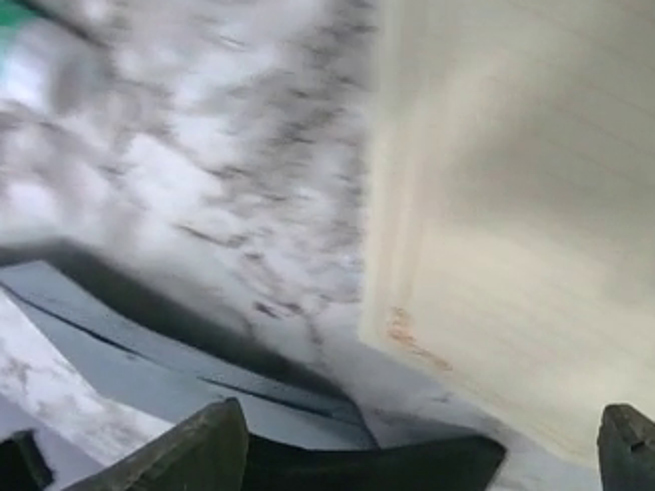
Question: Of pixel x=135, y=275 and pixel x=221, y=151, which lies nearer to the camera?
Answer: pixel x=221, y=151

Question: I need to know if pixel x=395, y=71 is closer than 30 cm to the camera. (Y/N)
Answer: Y

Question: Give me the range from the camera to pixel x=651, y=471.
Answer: around 10.2 cm

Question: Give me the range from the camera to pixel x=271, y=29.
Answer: around 16.1 cm

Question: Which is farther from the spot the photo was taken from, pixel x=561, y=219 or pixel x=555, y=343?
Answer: pixel x=555, y=343

